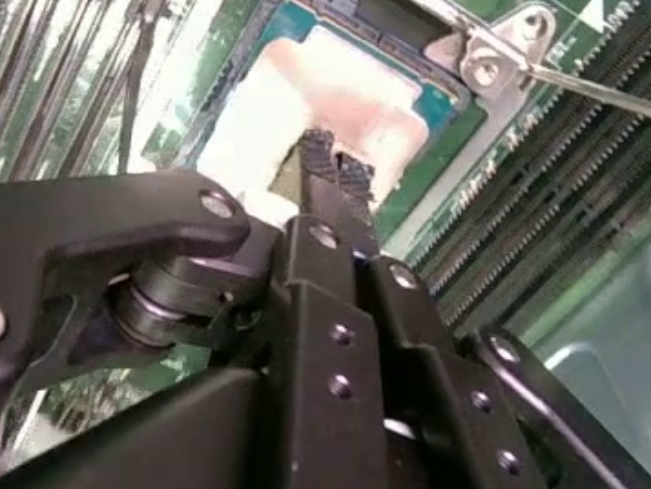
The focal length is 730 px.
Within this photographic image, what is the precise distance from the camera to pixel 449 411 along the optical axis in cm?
9.1

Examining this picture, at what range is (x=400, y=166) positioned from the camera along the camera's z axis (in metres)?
0.170

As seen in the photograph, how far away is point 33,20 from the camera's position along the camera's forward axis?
0.151 meters

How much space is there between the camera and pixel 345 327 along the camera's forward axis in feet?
0.313

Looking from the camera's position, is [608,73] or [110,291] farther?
[608,73]

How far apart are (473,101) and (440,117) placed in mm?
10

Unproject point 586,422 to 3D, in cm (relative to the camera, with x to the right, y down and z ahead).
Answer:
(3.9, 2.7, 11.4)

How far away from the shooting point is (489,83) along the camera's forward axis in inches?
6.31

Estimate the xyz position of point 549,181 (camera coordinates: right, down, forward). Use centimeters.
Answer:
(5.4, -1.5, 18.1)

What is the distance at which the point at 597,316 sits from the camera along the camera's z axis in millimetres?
199

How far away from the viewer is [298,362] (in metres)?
0.082

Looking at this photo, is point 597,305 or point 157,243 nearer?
point 157,243

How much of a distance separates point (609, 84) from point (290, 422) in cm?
12.9

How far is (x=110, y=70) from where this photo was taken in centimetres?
15.9

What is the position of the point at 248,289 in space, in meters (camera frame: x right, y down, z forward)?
(-0.012, 0.007, 0.112)

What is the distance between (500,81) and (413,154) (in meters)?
0.024

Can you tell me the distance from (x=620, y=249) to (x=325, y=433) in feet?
0.471

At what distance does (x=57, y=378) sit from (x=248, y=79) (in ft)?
0.272

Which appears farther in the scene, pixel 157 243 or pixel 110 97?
pixel 110 97

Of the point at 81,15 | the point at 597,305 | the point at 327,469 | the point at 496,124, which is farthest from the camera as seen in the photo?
the point at 597,305

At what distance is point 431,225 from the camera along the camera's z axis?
0.616 ft

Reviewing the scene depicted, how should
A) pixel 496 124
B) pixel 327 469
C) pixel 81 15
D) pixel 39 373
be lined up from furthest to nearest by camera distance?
1. pixel 496 124
2. pixel 81 15
3. pixel 39 373
4. pixel 327 469

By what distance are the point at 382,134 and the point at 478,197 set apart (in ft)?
0.111
